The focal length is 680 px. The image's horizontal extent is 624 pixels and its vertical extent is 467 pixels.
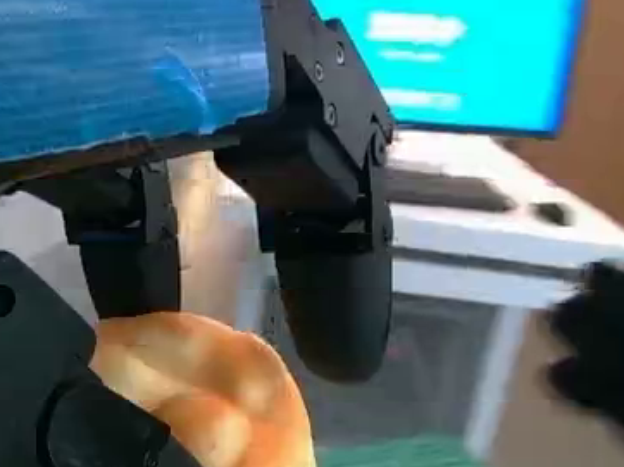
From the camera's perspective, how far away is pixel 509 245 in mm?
1104

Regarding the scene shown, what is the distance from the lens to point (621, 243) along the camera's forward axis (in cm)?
112.5

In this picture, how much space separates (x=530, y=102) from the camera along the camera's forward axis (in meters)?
1.20

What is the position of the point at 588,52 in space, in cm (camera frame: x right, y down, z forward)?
(131.6, -86.2, 329.7)

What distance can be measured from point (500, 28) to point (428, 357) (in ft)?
2.21

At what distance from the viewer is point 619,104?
3.18 m

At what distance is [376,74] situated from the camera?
118.5cm

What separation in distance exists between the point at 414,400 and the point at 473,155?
57.9cm

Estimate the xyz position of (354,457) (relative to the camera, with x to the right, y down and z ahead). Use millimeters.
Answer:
(34, 182, 548)

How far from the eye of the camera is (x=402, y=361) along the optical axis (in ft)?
4.75

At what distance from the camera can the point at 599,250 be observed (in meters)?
1.11

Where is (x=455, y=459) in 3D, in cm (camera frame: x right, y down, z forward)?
(11.9, 18.7, 56.6)

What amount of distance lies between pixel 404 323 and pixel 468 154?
0.46m

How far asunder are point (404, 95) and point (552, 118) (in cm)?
26.1

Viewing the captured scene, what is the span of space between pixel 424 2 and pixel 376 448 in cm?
83.1

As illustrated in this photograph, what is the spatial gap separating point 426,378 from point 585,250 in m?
0.49

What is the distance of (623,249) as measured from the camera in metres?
1.11

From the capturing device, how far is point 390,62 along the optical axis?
3.872ft
